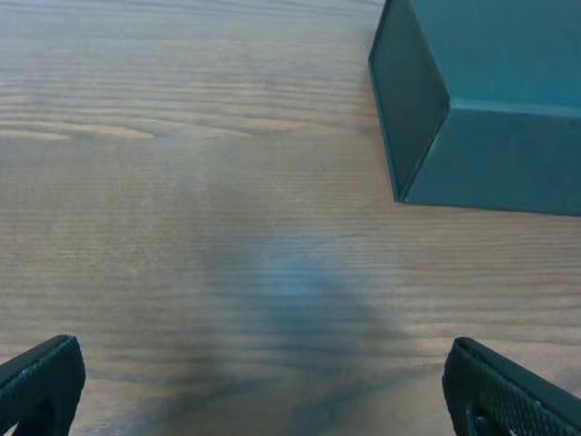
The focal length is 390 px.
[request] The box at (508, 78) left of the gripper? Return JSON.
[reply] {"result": false}
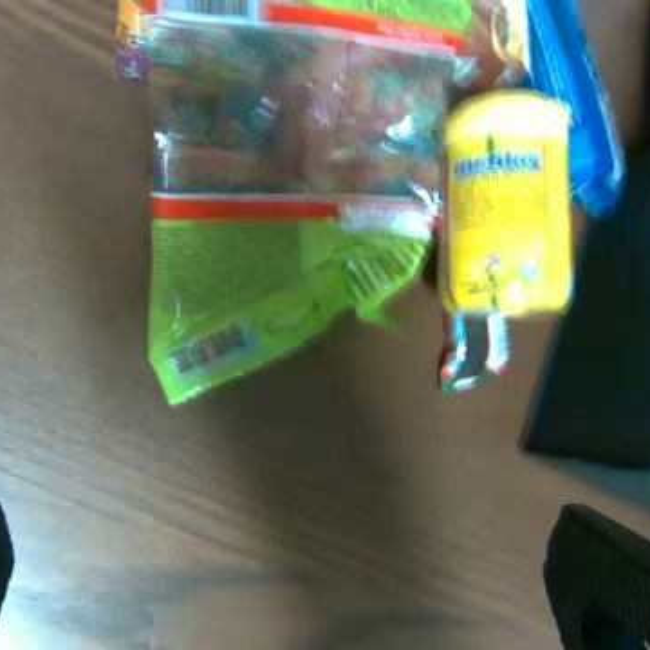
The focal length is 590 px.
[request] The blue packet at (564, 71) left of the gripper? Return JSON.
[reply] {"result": false}
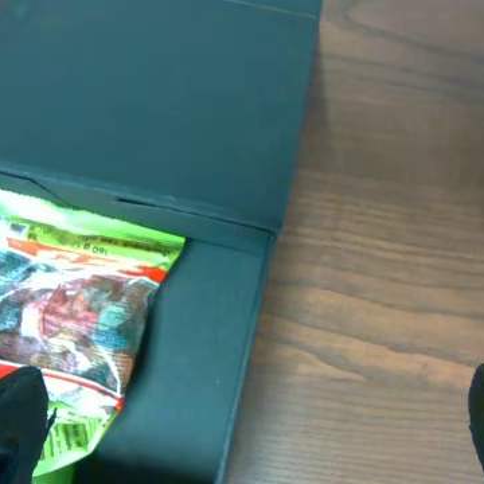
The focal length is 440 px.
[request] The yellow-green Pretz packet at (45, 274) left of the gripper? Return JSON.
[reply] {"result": true}
